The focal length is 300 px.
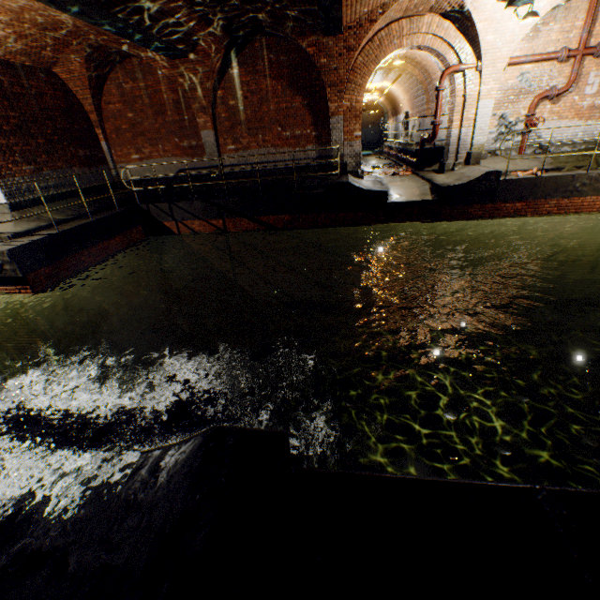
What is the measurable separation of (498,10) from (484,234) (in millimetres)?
6180

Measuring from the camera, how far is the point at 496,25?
874 cm

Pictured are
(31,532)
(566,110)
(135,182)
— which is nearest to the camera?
(31,532)

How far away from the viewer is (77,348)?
340 inches

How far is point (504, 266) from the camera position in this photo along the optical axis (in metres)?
10.6

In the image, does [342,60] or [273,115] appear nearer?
[342,60]

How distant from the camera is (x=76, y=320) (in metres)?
8.62

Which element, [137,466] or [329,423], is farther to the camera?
[329,423]

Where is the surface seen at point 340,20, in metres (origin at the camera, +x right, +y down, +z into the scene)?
(1.07, -7.35, 7.88)

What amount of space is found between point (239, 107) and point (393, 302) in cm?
943

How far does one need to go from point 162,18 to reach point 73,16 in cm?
209

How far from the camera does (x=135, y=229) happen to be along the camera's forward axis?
11086 mm

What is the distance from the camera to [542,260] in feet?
33.9

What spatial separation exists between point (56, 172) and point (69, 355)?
262 inches

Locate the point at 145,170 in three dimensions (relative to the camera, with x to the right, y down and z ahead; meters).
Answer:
(-6.62, -5.57, 12.88)

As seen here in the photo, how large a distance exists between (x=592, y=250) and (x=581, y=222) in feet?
3.74

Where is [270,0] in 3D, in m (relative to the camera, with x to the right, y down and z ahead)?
(-0.72, -7.35, 7.36)

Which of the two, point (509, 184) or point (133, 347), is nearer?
point (509, 184)

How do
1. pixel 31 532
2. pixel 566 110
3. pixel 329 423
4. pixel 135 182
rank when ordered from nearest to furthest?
pixel 31 532 < pixel 329 423 < pixel 566 110 < pixel 135 182

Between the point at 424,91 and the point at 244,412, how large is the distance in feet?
57.5

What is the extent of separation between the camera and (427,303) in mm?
11445

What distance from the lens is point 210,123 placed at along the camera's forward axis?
11477mm

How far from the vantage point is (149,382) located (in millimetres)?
9773
